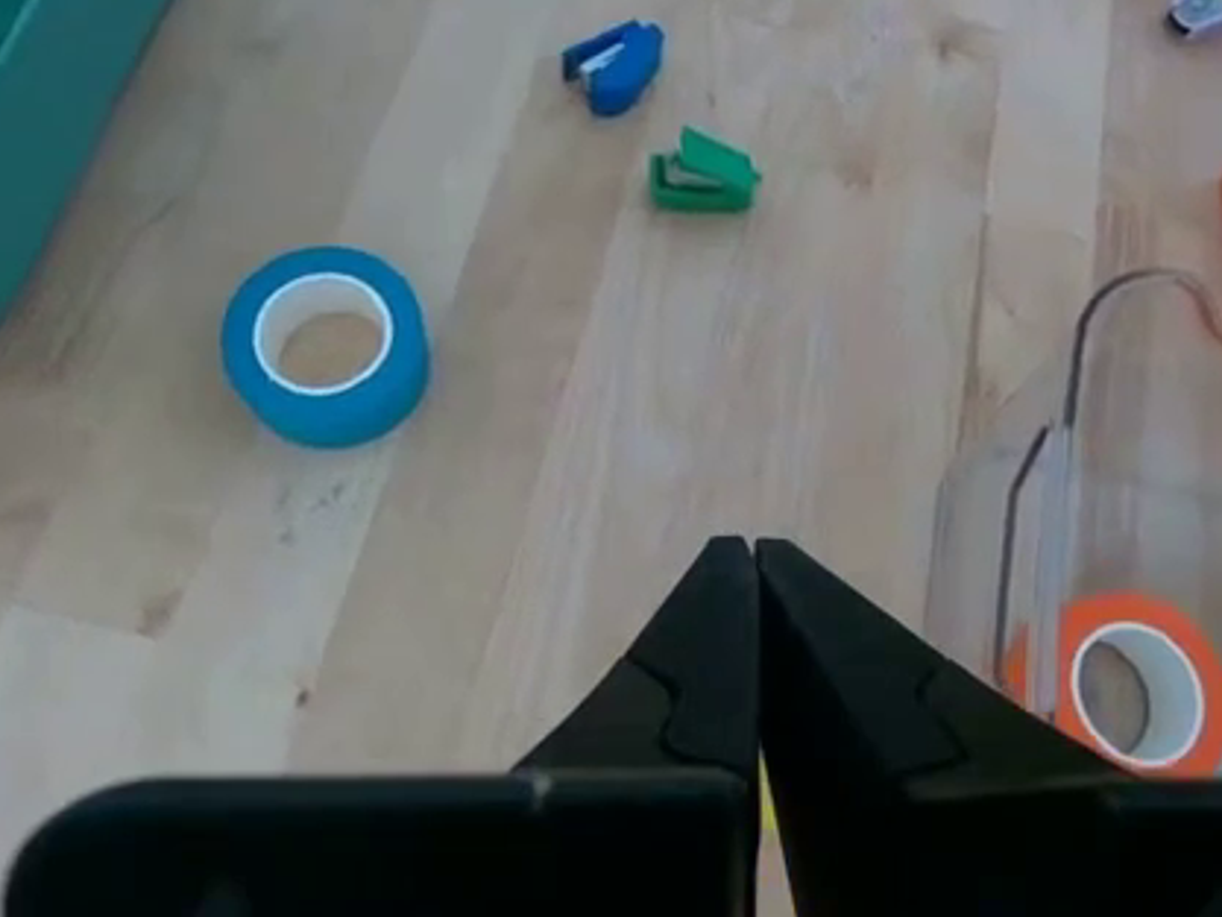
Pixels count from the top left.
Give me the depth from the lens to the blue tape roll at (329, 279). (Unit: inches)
about 12.0 in

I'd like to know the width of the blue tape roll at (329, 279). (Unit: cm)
about 6.2 cm

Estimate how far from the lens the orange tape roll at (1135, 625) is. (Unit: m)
about 0.294 m

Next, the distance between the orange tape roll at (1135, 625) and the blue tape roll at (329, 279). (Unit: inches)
about 10.9 in

